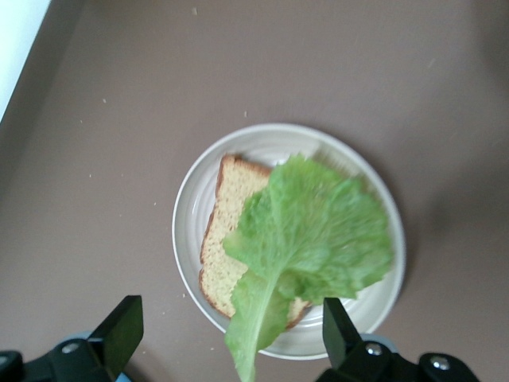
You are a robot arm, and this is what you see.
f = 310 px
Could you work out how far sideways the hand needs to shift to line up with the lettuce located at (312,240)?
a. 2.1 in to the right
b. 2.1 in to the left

a.

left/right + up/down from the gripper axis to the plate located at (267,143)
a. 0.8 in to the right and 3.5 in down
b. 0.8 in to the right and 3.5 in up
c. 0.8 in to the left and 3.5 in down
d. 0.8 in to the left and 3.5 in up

b.

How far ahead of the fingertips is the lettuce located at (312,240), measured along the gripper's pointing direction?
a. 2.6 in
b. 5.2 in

a.

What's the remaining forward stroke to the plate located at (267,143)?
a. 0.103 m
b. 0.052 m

a.

